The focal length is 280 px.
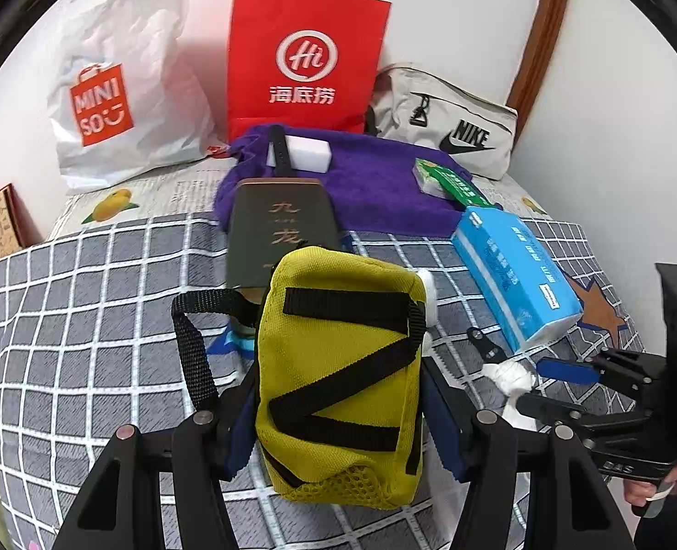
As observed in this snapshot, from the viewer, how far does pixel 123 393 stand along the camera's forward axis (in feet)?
0.463

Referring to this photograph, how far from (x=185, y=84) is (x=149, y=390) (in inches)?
13.84

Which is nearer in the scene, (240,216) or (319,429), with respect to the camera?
(319,429)

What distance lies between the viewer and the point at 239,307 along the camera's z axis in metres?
0.104

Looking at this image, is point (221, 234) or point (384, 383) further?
point (221, 234)

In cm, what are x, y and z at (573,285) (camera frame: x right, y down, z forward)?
(36.5, 1.0, 32.5)

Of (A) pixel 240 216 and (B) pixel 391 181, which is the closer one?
(A) pixel 240 216

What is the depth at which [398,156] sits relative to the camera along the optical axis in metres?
0.428

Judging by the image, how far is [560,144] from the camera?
0.503m

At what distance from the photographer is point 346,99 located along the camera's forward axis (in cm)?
38.0

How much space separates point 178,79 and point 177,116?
0.052m

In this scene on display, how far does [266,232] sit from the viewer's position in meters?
0.183

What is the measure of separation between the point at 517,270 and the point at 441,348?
0.339 feet

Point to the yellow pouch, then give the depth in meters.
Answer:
(339, 375), 0.094 meters

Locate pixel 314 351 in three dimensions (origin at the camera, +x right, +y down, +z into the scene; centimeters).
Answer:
(-0.9, 2.7, 9.8)

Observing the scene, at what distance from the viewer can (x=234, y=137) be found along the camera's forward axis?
386 mm

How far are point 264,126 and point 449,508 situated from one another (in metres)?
0.485

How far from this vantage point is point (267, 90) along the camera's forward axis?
1.118 ft
